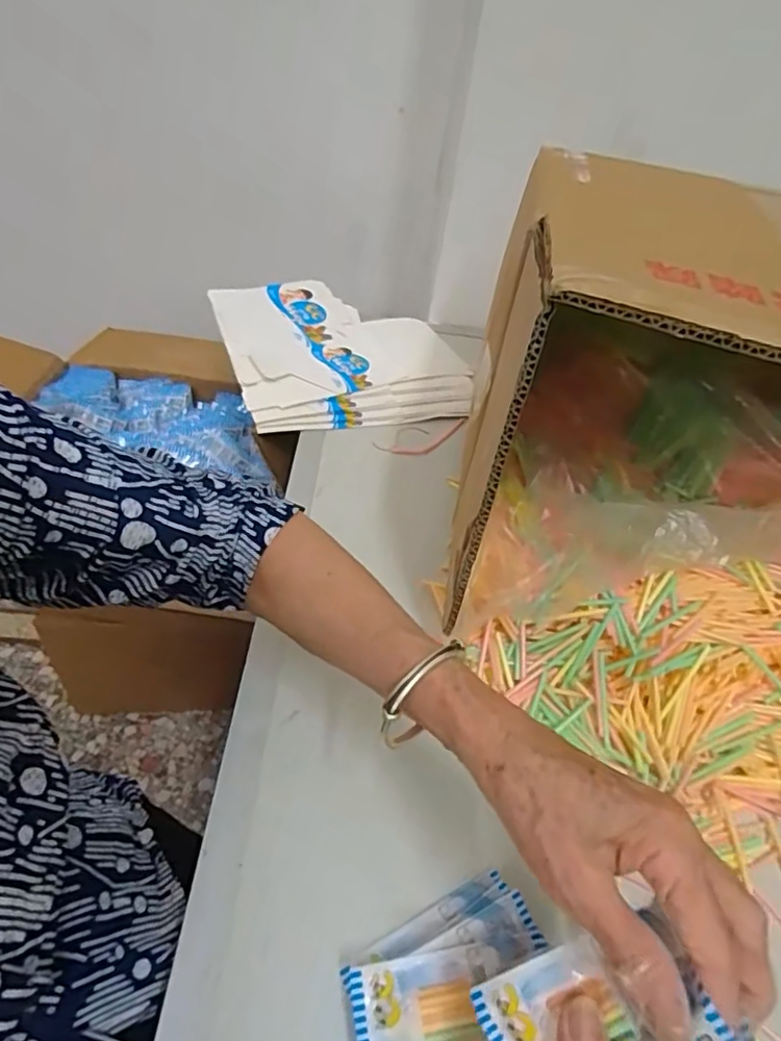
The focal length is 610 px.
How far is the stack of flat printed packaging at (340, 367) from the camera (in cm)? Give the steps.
Endpoints: (236, 379), (464, 361)
True size ~ 27.9 cm
Apparent size = sqrt((464 - 236)**2 + (379 - 361)**2) = 229 px
Distance from the camera = focal length * true size / apparent size = 610 * 27.9 / 229 = 74.3 cm
